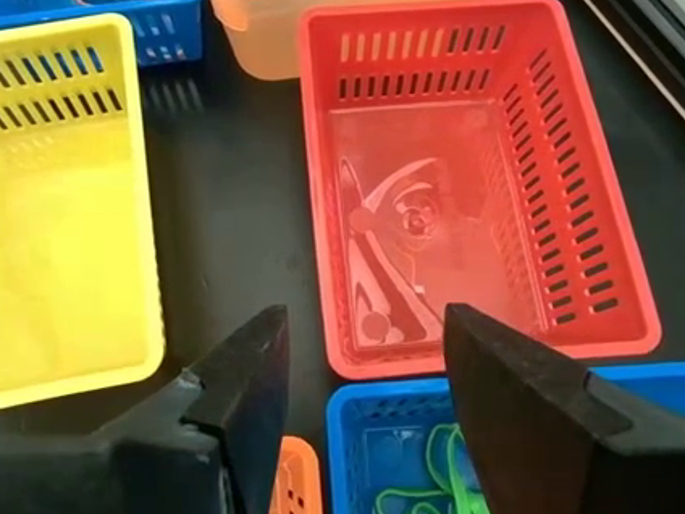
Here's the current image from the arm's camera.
From this vantage point, how far off is the spot at 167,417?
2.4in
From this vantage point, how far off is the spot at 674,290?
9.9in
From this vantage point, how far off is the spot at 67,309?
8.9in
From this vantage point, how far off is the spot at 28,173?
9.7in
From this vantage point, how far off is the spot at 417,133?
10.4in
From this vantage point, how far off is the spot at 543,16?
8.9in
How far is the spot at 270,364 from where the picture was taken?
3.3in
